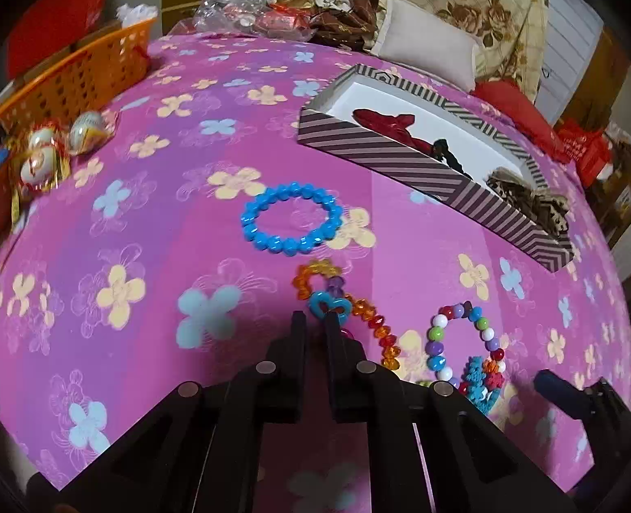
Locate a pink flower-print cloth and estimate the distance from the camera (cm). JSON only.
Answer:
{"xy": [133, 238], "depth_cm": 13.8}

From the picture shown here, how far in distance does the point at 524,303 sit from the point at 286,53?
1.855 feet

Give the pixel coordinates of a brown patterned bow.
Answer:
(532, 202)

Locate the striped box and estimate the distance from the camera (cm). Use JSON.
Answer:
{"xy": [397, 157], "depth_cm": 18.6}

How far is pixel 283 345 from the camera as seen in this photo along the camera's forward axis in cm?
9.3

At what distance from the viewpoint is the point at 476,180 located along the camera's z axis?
24.3cm

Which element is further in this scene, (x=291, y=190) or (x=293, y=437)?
(x=291, y=190)

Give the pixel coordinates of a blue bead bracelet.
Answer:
(292, 218)

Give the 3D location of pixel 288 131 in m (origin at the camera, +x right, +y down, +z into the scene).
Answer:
(-0.026, -0.122, 0.222)

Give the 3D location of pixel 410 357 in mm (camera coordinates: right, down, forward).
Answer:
(55, 59, 130)

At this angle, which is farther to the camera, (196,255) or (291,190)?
(291,190)

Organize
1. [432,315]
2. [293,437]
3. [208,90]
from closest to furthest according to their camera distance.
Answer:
1. [293,437]
2. [432,315]
3. [208,90]

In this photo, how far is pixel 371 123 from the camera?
22.5 cm

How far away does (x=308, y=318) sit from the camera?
13.4 centimetres

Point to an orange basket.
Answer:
(76, 84)

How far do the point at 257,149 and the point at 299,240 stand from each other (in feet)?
0.343

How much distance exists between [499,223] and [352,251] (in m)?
0.155

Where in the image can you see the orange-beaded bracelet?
(364, 308)

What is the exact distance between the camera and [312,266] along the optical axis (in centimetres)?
14.8

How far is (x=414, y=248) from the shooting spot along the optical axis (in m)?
0.172

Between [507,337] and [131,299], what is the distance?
0.264 m

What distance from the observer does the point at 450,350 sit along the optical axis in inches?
5.32

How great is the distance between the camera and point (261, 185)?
179 mm
